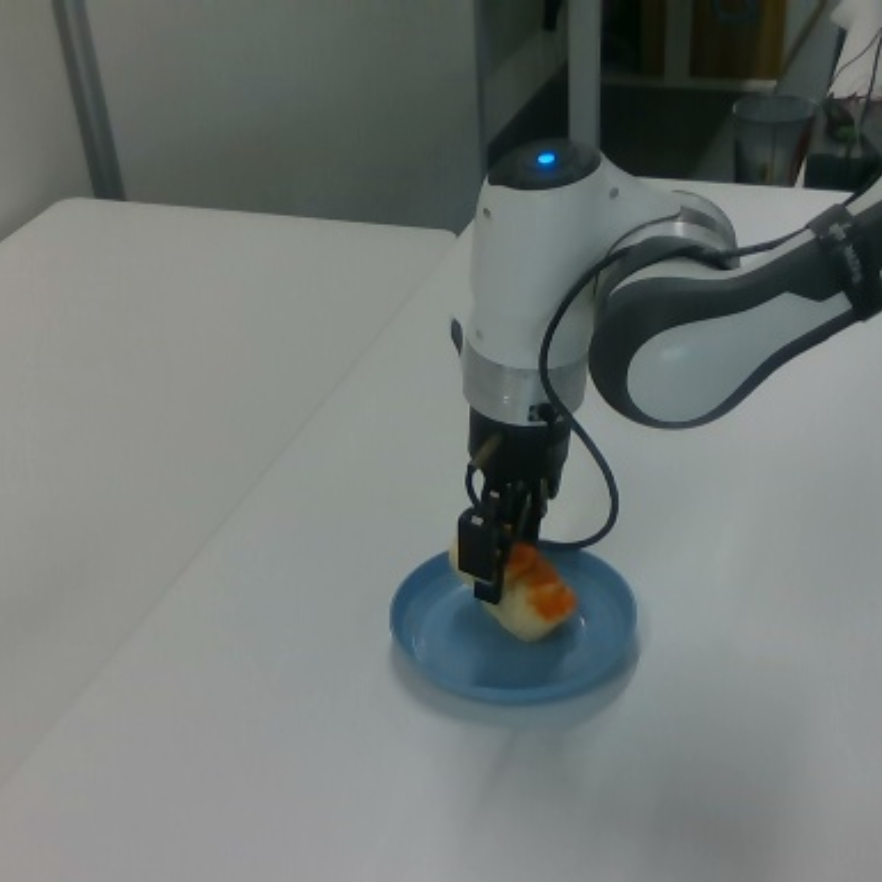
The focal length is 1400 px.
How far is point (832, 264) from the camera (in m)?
0.795
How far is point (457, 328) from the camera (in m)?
1.015
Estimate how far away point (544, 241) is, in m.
0.869
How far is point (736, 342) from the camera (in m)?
0.816
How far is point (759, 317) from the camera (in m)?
0.810
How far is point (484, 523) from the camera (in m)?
0.999
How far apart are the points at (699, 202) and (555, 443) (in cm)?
19.2
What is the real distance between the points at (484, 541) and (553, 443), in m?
0.086
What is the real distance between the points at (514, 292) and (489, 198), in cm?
6.1
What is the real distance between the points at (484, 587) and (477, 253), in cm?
27.6
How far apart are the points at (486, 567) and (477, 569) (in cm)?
1.4
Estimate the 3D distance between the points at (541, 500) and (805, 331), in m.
0.300
